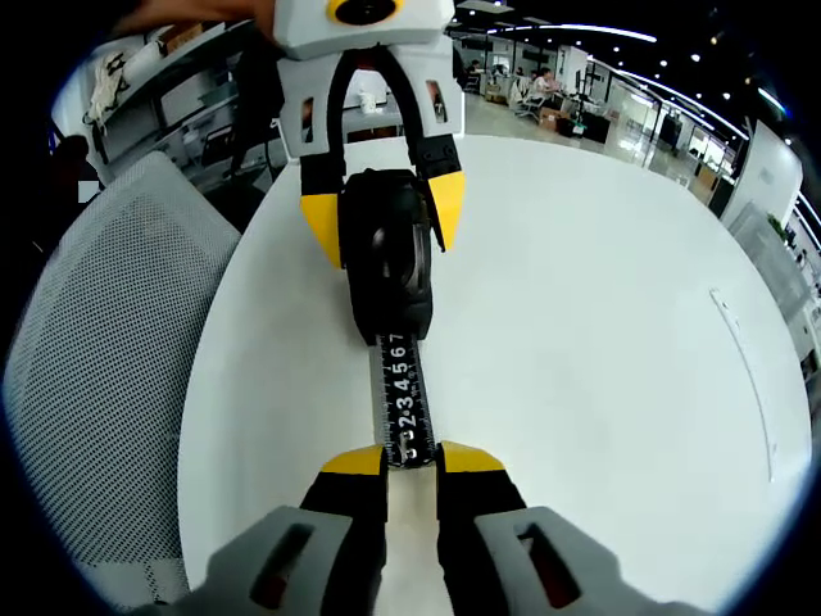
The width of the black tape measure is 2.2 centimeters.
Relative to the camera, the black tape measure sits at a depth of 12.1 centimeters.
